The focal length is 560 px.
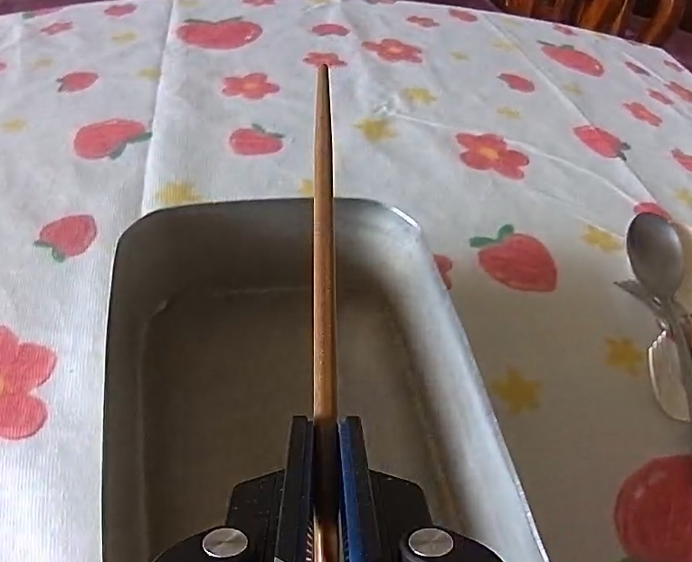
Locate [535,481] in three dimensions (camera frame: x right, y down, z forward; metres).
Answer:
(0.080, 0.083, 0.213)

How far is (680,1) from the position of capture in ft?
2.283

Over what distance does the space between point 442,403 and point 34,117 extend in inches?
13.51

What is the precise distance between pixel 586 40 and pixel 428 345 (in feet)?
1.933

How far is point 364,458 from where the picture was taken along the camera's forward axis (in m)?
0.103

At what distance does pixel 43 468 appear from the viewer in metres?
0.186

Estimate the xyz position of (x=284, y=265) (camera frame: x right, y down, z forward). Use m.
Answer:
(-0.028, -0.007, 0.249)

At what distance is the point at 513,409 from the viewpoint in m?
0.236

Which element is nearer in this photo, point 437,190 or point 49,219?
point 49,219

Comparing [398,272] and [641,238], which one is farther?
[641,238]

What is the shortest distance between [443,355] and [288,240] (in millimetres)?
84

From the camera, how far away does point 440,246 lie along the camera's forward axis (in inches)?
11.92

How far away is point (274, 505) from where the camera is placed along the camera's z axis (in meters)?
0.092

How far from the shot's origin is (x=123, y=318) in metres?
0.196

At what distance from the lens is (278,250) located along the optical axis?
0.242 metres

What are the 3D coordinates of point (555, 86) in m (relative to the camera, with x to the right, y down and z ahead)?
(0.203, -0.188, 0.487)

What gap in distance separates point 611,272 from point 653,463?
0.127 m

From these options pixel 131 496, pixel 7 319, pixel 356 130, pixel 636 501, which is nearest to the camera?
pixel 131 496

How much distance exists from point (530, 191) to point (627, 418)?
0.171 metres

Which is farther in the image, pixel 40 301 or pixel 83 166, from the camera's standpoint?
pixel 83 166

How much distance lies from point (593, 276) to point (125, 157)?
0.964 feet

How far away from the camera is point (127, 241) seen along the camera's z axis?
203mm

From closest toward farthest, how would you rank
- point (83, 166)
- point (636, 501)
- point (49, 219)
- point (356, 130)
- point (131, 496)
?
point (131, 496) < point (636, 501) < point (49, 219) < point (83, 166) < point (356, 130)
